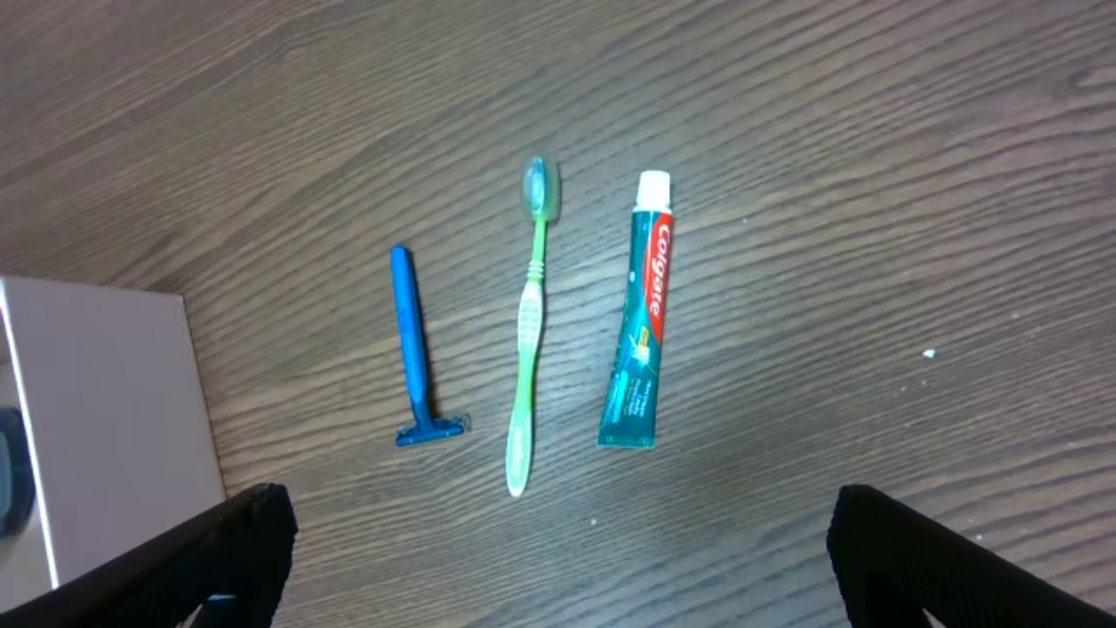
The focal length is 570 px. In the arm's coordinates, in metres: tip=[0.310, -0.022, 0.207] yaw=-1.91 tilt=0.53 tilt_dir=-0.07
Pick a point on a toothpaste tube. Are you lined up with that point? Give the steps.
Toothpaste tube: at (633, 384)
Spot straight below the gripper: (615, 408)
Gap right in the picture ≈ 0.009 m
Gap up in the picture ≈ 0.013 m
Picture right, in the arm's axes = (cos(yaw), sin(yaw)) = (cos(-1.91), sin(-1.91)) = (-0.333, -0.943)
Picture up, in the arm's axes = (-sin(yaw), cos(yaw)) = (0.943, -0.333)
Move = gap right × picture right + gap up × picture up = 0.009 × (-0.333, -0.943) + 0.013 × (0.943, -0.333) = (0.009, -0.013) m
Goal = tip + move = (0.310, -0.022) + (0.009, -0.013) = (0.319, -0.035) m
Distance to move = √(0.009² + (-0.013)²) = 0.016 m
Lined up (within 0.02 m)? 0.016 < 0.02, so yes
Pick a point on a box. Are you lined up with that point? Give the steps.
Box: at (98, 367)
Spot straight below the gripper: (615, 408)
Gap right in the picture ≈ -0.268 m
Gap up in the picture ≈ 0.020 m
Picture right, in the arm's axes = (cos(yaw), sin(yaw)) = (cos(-1.91), sin(-1.91)) = (-0.333, -0.943)
Picture up, in the arm's axes = (-sin(yaw), cos(yaw)) = (0.943, -0.333)
Move = gap right × picture right + gap up × picture up = -0.268 × (-0.333, -0.943) + 0.020 × (0.943, -0.333) = (0.108, 0.246) m
Goal = tip + move = (0.310, -0.022) + (0.108, 0.246) = (0.418, 0.224) m
Distance to move = √(0.108² + 0.246²) = 0.269 m
Lined up (within 0.02 m)? 0.269 ≥ 0.02, so no
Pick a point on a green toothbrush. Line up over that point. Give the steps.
Green toothbrush: at (541, 173)
Spot straight below the gripper: (615, 408)
Gap right in the picture ≈ -0.040 m
Gap up in the picture ≈ 0.127 m
Picture right, in the arm's axes = (cos(yaw), sin(yaw)) = (cos(-1.91), sin(-1.91)) = (-0.333, -0.943)
Picture up, in the arm's axes = (-sin(yaw), cos(yaw)) = (0.943, -0.333)
Move = gap right × picture right + gap up × picture up = -0.040 × (-0.333, -0.943) + 0.127 × (0.943, -0.333) = (0.133, -0.005) m
Goal = tip + move = (0.310, -0.022) + (0.133, -0.005) = (0.443, -0.027) m
Distance to move = √(0.133² + (-0.005)²) = 0.133 m
Lined up before the move (within 0.02 m)? 0.133 ≥ 0.02, so no
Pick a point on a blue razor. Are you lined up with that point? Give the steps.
Blue razor: at (431, 428)
Spot straight below the gripper: (615, 408)
Gap right in the picture ≈ -0.104 m
Gap up in the picture ≈ -0.013 m
Picture right, in the arm's axes = (cos(yaw), sin(yaw)) = (cos(-1.91), sin(-1.91)) = (-0.333, -0.943)
Picture up, in the arm's axes = (-sin(yaw), cos(yaw)) = (0.943, -0.333)
Move = gap right × picture right + gap up × picture up = -0.104 × (-0.333, -0.943) + (-0.013) × (0.943, -0.333) = (0.022, 0.102) m
Goal = tip + move = (0.310, -0.022) + (0.022, 0.102) = (0.332, 0.080) m
Distance to move = √(0.022² + 0.102²) = 0.104 m
Lined up (within 0.02 m)? 0.104 ≥ 0.02, so no
